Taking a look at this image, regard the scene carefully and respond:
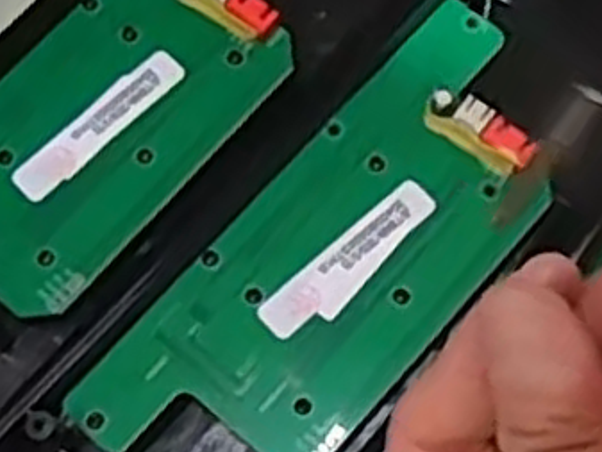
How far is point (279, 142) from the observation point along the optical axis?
11.32 inches

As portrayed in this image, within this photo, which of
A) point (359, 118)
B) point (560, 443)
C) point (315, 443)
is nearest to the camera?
point (560, 443)

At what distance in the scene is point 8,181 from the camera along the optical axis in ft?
0.929

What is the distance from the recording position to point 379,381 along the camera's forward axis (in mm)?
261

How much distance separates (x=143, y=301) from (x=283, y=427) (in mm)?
46

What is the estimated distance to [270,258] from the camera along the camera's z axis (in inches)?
10.74

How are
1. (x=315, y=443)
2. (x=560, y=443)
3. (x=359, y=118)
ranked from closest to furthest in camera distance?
(x=560, y=443) → (x=315, y=443) → (x=359, y=118)

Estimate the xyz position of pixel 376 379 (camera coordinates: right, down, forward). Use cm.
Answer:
(1.7, 3.5, 26.1)

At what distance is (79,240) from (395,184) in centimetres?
7.7

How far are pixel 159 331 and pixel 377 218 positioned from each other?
58 millimetres

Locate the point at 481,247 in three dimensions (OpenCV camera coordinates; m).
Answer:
(0.043, 0.005, 0.270)

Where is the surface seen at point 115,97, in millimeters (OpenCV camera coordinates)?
(-46, -32, 289)

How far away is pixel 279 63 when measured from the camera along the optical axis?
0.291 metres

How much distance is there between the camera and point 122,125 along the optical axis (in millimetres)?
287

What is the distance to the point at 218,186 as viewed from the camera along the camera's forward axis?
285 millimetres

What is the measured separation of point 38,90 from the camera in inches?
11.46

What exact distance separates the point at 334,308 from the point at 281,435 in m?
0.032

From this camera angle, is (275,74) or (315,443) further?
(275,74)

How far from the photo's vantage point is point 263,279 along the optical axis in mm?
271

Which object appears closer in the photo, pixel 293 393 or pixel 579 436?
pixel 579 436

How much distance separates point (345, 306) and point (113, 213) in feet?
0.199

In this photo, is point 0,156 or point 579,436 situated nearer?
point 579,436

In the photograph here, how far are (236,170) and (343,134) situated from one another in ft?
0.092
